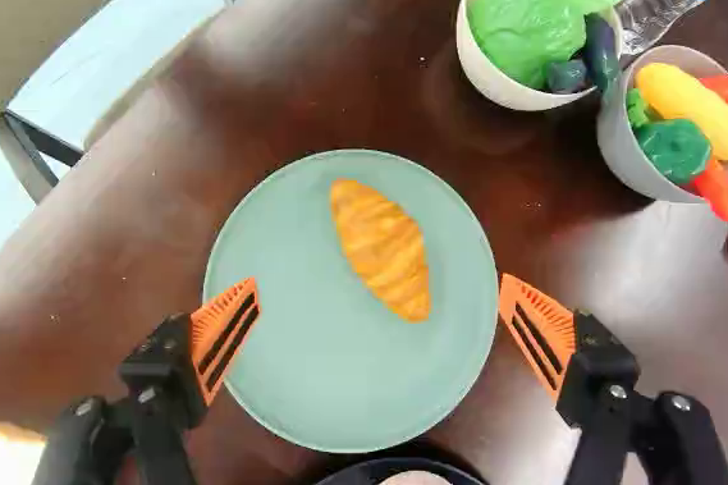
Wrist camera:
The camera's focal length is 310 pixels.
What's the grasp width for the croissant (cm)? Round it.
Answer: 7 cm
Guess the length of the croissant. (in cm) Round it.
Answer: 13 cm
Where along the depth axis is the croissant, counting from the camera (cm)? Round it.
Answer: 25 cm
